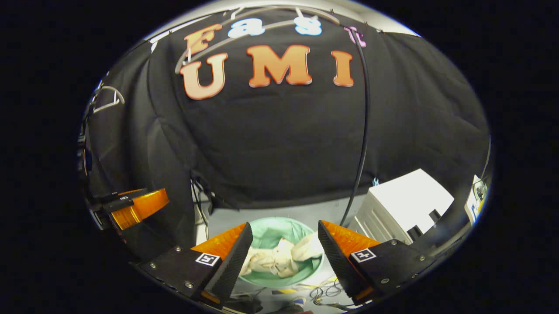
### How far is the laundry hamper seen at [266, 228] from where the picture was taken (metres)? A rough figure will do.
0.61 m

### Which is closer to the camera if you compare the spot at [288, 79] and the spot at [307, 126]?
The spot at [288, 79]

### What distance separates the spot at [189, 106] from the camera (metres)? A rough figure will do.
0.72 m

### need distance the laundry hamper seen at [266, 228] to the spot at [332, 180]
[metres] A rough figure will do.
0.76 m

### Estimate the true distance between the spot at [307, 126] and the spot at [288, 79]. [metres] A rough figure will do.
0.37 m

